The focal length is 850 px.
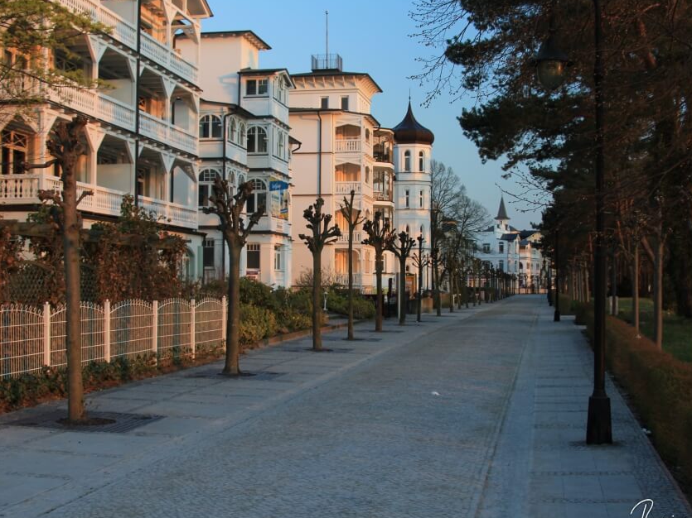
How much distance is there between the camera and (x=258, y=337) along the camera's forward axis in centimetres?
2550

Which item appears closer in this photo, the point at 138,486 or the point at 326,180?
the point at 138,486

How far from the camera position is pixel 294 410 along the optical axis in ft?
44.7

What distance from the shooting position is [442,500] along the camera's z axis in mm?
7826

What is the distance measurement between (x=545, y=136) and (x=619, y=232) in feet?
22.1

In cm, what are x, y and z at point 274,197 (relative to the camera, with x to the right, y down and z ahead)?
(-389, -337, 4661)

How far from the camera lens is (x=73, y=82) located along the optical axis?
19492 millimetres

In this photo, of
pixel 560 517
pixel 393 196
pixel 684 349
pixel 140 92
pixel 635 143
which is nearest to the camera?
pixel 560 517

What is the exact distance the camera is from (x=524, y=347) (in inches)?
1089

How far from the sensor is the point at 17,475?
28.0 feet

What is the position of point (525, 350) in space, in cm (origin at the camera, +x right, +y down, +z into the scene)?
(555, 283, 2631)

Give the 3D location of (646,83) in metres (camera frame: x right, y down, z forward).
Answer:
(3.35, -1.96, 9.50)

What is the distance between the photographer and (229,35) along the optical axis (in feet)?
160

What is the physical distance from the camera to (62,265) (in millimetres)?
16091

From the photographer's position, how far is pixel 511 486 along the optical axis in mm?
8453

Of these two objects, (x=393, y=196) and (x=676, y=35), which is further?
(x=393, y=196)

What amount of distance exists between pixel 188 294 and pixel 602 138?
13.7m

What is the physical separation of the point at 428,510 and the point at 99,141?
2380 centimetres

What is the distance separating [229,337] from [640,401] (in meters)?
8.62

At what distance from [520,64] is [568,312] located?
150 ft

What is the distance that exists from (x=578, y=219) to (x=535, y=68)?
9.60 feet

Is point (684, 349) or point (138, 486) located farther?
point (684, 349)

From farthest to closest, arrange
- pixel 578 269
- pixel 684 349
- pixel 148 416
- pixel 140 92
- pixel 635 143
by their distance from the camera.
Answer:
pixel 578 269 > pixel 140 92 > pixel 684 349 > pixel 635 143 > pixel 148 416
